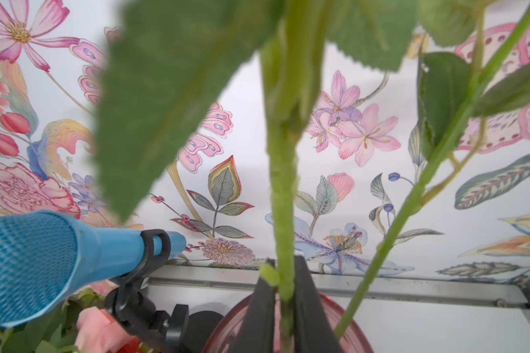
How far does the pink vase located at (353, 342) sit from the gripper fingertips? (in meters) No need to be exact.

The gap is 0.06 m.

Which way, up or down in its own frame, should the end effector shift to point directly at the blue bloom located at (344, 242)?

Shift down.

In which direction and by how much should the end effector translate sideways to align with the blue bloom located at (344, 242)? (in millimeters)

About 89 mm right.

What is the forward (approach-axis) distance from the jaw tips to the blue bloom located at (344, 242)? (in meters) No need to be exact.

0.17 m more.

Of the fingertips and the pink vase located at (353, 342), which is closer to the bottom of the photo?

The pink vase located at (353, 342) is nearer the bottom of the photo than the fingertips.

